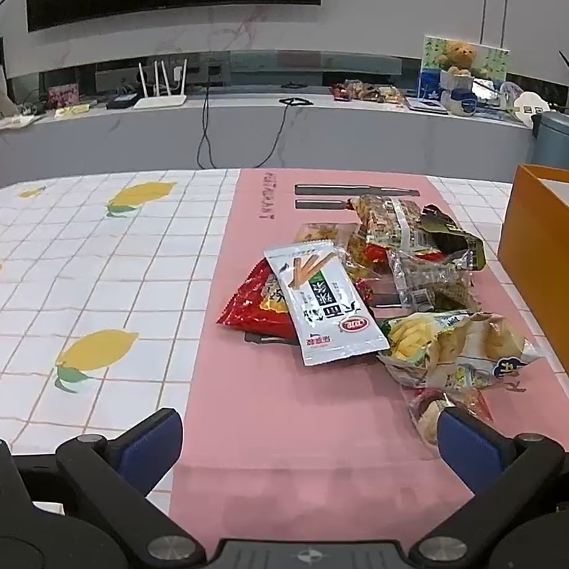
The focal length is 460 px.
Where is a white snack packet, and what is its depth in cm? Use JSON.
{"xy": [332, 319], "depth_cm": 33.6}
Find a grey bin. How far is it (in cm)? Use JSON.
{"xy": [566, 141], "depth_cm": 139.7}
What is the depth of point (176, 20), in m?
1.487
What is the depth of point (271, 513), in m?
0.242
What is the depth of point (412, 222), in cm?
42.9
